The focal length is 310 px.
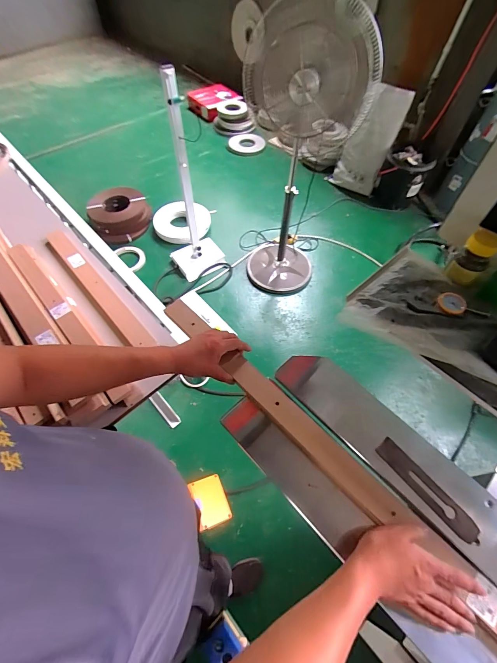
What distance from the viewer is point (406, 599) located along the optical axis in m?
0.427

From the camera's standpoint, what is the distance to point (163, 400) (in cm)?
149.7

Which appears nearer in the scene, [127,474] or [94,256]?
[127,474]

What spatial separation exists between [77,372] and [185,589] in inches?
12.88

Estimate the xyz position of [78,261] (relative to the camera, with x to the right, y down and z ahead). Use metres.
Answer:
(-0.570, -0.234, 1.034)

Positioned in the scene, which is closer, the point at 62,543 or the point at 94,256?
the point at 62,543

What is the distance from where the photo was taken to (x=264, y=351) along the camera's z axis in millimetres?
1776

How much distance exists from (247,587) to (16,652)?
1.269 m

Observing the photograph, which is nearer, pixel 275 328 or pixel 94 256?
pixel 94 256

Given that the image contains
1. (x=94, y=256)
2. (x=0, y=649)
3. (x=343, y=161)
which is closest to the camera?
(x=0, y=649)

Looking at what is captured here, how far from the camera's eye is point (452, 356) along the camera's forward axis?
450mm

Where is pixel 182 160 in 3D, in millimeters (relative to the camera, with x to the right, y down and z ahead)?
(-308, -803, 1447)

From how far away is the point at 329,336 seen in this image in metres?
1.766

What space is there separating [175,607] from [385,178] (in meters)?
2.575

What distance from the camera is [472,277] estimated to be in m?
0.543

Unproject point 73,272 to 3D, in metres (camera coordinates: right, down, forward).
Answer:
(-0.579, -0.195, 1.017)

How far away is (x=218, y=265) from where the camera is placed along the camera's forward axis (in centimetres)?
194.1

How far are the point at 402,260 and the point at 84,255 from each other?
0.976m

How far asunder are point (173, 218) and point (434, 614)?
7.054 feet

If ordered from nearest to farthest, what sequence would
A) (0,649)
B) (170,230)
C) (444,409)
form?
(0,649), (444,409), (170,230)

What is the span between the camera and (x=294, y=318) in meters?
1.830

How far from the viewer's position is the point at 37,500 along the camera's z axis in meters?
0.250

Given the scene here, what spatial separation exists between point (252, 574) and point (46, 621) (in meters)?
1.254
